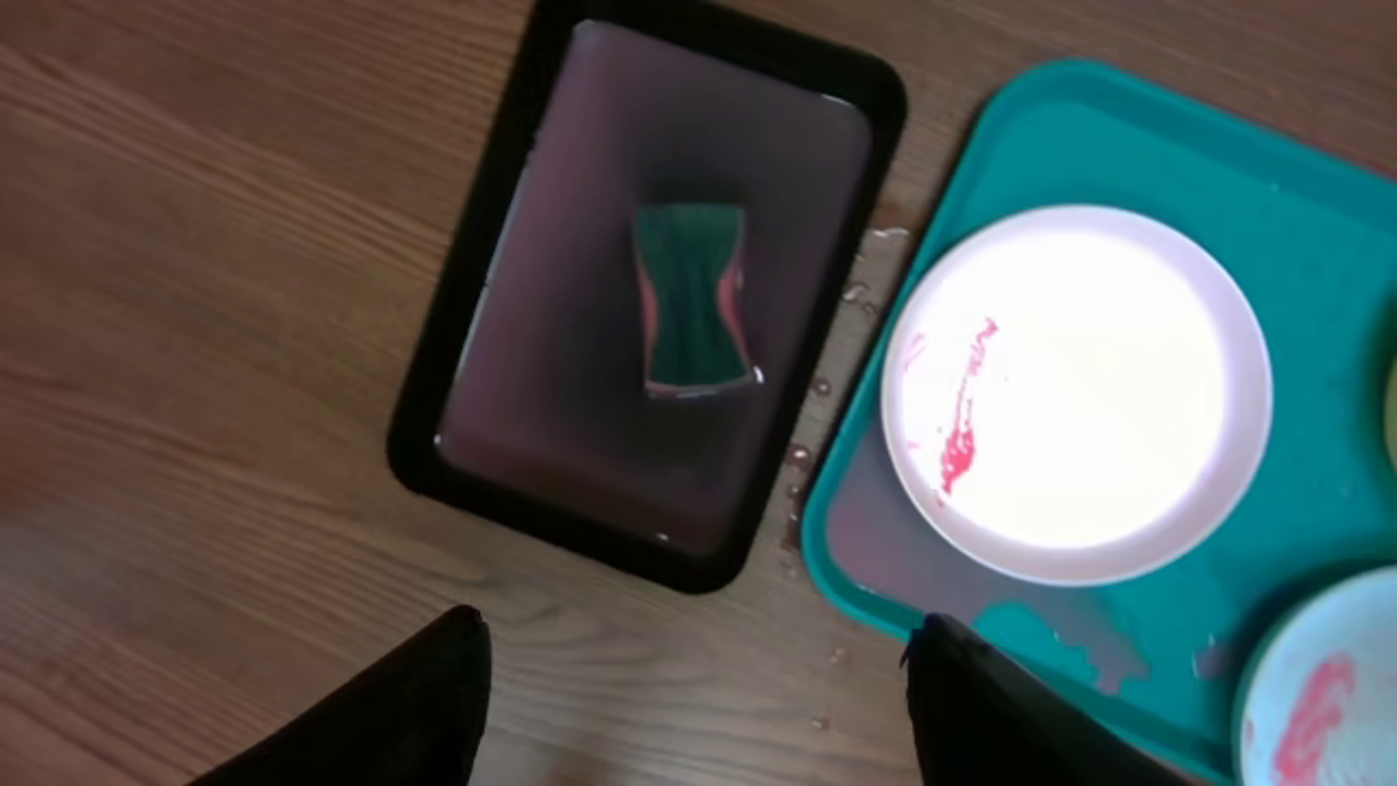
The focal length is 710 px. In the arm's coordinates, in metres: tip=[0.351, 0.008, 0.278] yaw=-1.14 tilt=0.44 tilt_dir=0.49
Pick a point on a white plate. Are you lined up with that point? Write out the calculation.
White plate: at (1081, 394)
Going straight down, the gripper lands at: (716, 450)
Gap right in the image ≈ 0.189 m
Gap up in the image ≈ 0.031 m
Image right, in the arm's axes = (cos(yaw), sin(yaw)) = (cos(-1.14), sin(-1.14)) = (0.418, -0.909)
Image up, in the arm's axes = (-sin(yaw), cos(yaw)) = (0.909, 0.418)
Move = gap right * image right + gap up * image up = 0.189 * (0.418, -0.909) + 0.031 * (0.909, 0.418) = (0.107, -0.159) m
New position = tip + move = (0.351, 0.008) + (0.107, -0.159) = (0.458, -0.151) m
Length of the move = sqrt(0.107^2 + (-0.159)^2) = 0.192 m
Lined up (within 0.02 m)? 0.192 >= 0.02, so no
